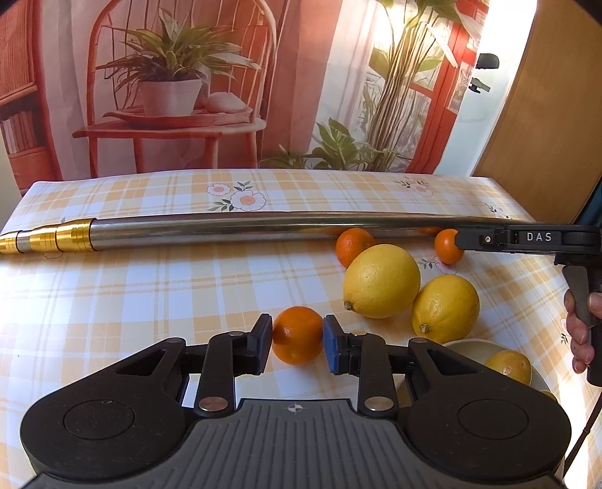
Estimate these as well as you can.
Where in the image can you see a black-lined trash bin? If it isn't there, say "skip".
skip
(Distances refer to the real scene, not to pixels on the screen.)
What's the as-the-crow-flies distance from the spot at pixel <185, 221> to the spot at pixel <54, 254>?
They're about 14.5 centimetres apart.
Can the camera see the white bowl right now? True or false?
True.
How far into the scene is the lemon at <508, 367>, counting from the camera? If it isn't there, say "skip".
Roughly 14.8 centimetres from the viewpoint.
Locate an orange with one point. If it isn't there, say "skip".
<297, 335>
At which pixel can you see a long steel pole, and how far away, in cm? If it isn't there, say "skip".
<263, 226>, 24.0 centimetres
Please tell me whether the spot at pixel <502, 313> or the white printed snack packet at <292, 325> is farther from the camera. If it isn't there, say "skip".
skip
